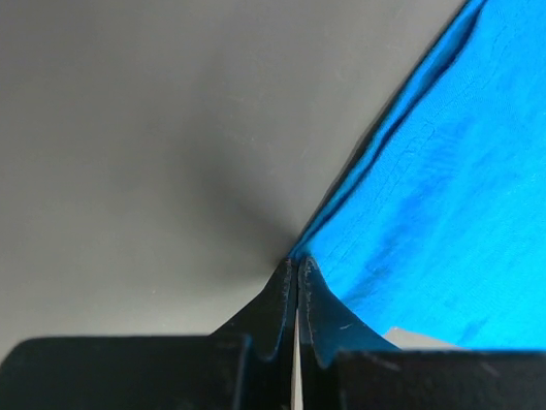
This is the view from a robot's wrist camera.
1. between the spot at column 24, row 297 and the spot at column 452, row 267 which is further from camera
spot at column 452, row 267
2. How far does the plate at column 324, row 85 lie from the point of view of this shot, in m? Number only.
not in this picture
